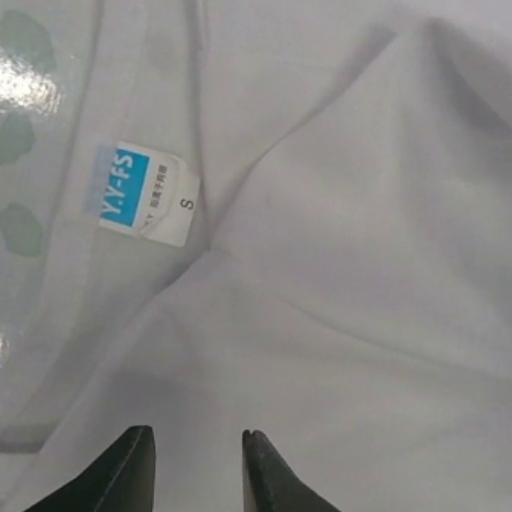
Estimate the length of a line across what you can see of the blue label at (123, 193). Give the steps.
Real size: about 2.1 cm
Edges: (115, 221), (135, 153)
Apparent size = sqrt((135 - 115)^2 + (221 - 153)^2) = 71 px
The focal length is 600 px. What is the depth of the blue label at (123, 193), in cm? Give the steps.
Distance from the camera = focal length * real size / apparent size = 600 * 2.1 / 71 = 17.7 cm
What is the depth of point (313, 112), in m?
0.177
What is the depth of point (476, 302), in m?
0.204
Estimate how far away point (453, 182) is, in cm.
19.1
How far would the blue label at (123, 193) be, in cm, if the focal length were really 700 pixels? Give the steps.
Distance from the camera = focal length * real size / apparent size = 700 * 2.1 / 71 = 20.7 cm
